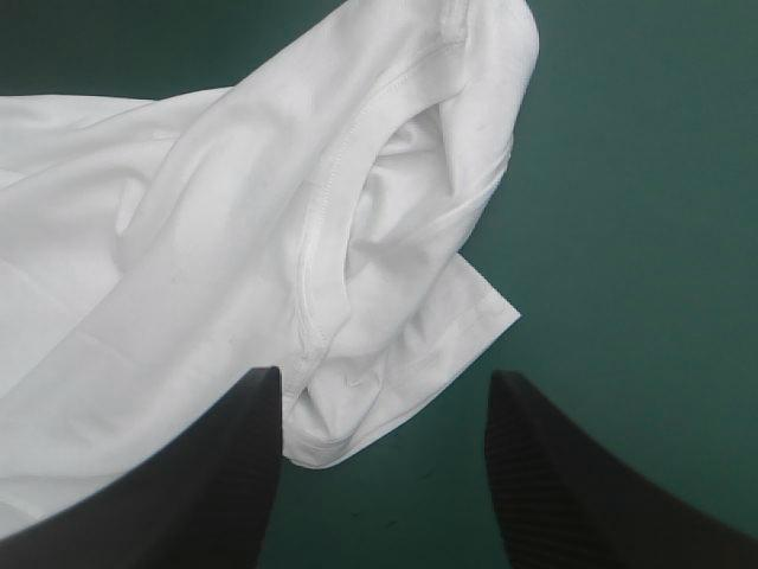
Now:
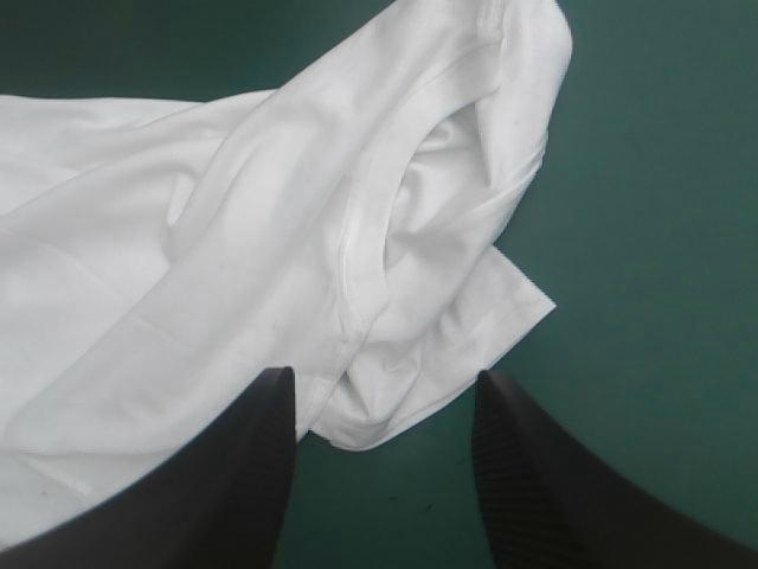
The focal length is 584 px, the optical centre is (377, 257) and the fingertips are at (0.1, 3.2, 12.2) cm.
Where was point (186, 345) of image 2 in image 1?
[138, 362]
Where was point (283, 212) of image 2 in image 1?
[239, 220]
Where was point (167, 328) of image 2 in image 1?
[118, 344]
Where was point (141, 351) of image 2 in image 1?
[91, 368]
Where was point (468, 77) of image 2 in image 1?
[431, 78]
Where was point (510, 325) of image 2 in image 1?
[475, 335]
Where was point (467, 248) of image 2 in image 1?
[430, 259]
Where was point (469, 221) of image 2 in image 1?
[432, 230]
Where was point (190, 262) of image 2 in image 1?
[141, 273]
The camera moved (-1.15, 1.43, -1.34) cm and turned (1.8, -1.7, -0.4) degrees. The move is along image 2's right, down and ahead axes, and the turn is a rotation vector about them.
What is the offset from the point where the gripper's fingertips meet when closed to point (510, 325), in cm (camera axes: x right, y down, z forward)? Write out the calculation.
Same point in image 1: (475, 335)
Lens distortion: small
Without the rotation = (475, 335) rotated by (-1.8, 1.7, 0.4) degrees = (493, 355)
Disparity in y = 355 - 325 = 30 px
Pixels from centre = 355 - 257 = 98 px
Depth = (focal length · move down - pixels from centre · move ahead) / disparity = (584 · 1.43 - 98 · (-1.34)) / 30 = (835.12 - (-131.32)) / 30 = 966.44 / 30 = 32.2 cm
Right of the camera = (x - centre x) · depth / focal length = (510 - 377) · 32.2 / 584 = 7.3 cm
Down from the camera = (y - centre y) · depth / focal length = (325 - 257) · 32.2 / 584 = 3.7 cm
From the fingertips = (right, down, depth) - fingertips = (7.3, 3.7, 32.2) - (0.1, 3.2, 12.2) = (7.2, 0.5, 20.0) cm
If I closed now, would that point be between the fingertips? no
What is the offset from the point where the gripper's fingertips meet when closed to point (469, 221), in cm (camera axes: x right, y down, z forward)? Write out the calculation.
Same point in image 1: (432, 230)
Lens distortion: small
Without the rotation = (432, 230) rotated by (-1.8, 1.7, 0.4) degrees = (450, 249)
Disparity in y = 249 - 221 = 28 px
Pixels from centre = 249 - 257 = -8 px
Depth = (focal length · move down - pixels from centre · move ahead) / disparity = (584 · 1.43 - (-8) · (-1.34)) / 28 = (835.12 - 10.72) / 28 = 824.4 / 28 = 29.4 cm
Right of the camera = (x - centre x) · depth / focal length = (469 - 377) · 29.4 / 584 = 4.6 cm
Down from the camera = (y - centre y) · depth / focal length = (221 - 257) · 29.4 / 584 = -1.8 cm
From the fingertips = (right, down, depth) - fingertips = (4.6, -1.8, 29.4) - (0.1, 3.2, 12.2) = (4.5, -5.0, 17.2) cm
If I closed now, would that point be between the fingertips? no
